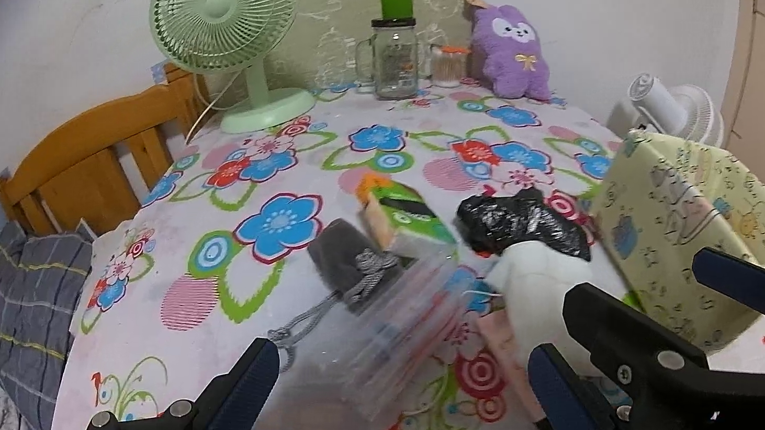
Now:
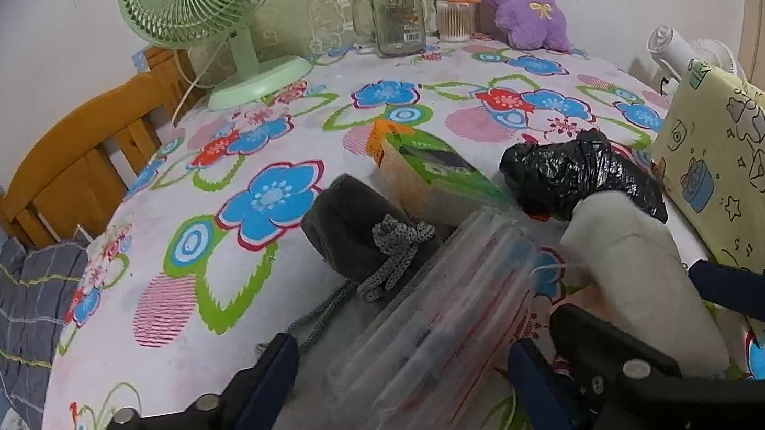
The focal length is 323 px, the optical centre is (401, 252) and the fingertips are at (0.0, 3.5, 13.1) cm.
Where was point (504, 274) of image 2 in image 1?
[441, 293]
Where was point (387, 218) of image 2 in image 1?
[366, 251]
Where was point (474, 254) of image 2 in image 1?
[422, 278]
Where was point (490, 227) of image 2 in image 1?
[436, 261]
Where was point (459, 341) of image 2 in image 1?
[404, 334]
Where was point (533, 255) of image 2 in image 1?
[468, 281]
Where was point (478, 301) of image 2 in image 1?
[421, 308]
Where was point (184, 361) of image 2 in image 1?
[207, 342]
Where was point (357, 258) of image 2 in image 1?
[344, 275]
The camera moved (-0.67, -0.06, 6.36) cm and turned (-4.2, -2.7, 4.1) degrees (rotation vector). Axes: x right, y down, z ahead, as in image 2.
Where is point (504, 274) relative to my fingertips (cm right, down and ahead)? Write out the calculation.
Same point in image 1: (441, 293)
Lens distortion: small
Without the rotation = (441, 293) rotated by (4.2, 2.7, -4.1) degrees = (458, 266)
Parallax in x = 458 − 504 = -46 px
Pixels from centre = 458 − 401 = 57 px
Depth = (focal length × move right − pixels from centre × move ahead) ÷ parallax = (323 × (-0.67) − 57 × 6.36) ÷ (-46) = (-216.41 − 362.52) ÷ (-46) = -578.93 ÷ (-46) = 12.6 cm
Right of the camera ≈ 4.2 cm
Down from the camera ≈ 0.9 cm
From the fingertips = (right, down, depth) − fingertips = (4.2, 0.9, 12.6) − (0.0, 3.5, 13.1) = (4.2, -2.6, -0.5) cm
Between the fingers? no
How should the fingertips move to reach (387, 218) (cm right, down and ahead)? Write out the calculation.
Same point in image 1: (366, 251)
Lens distortion: small
Without the rotation = (366, 251) rotated by (4.2, 2.7, -4.1) degrees = (380, 229)
Parallax in y = 229 − 218 = 11 px
Pixels from centre = 229 − 252 = -23 px
Depth = (focal length × move down − pixels from centre × move ahead) ÷ parallax = (323 × (-0.06) − (-23) × 6.36) ÷ 11 = (-19.38 − (-146.28)) ÷ 11 = 126.9 ÷ 11 = 11.5 cm
Right of the camera = (x − centre x) × depth ÷ focal length = (387 − 401) × 11.5 ÷ 323 = -0.5 cm
Down from the camera = (y − centre y) × depth ÷ focal length = (218 − 252) × 11.5 ÷ 323 = -1.2 cm
From the fingertips = (right, down, depth) − fingertips = (-0.5, -1.2, 11.5) − (0.0, 3.5, 13.1) = (-0.5, -4.7, -1.6) cm
Between the fingers? no
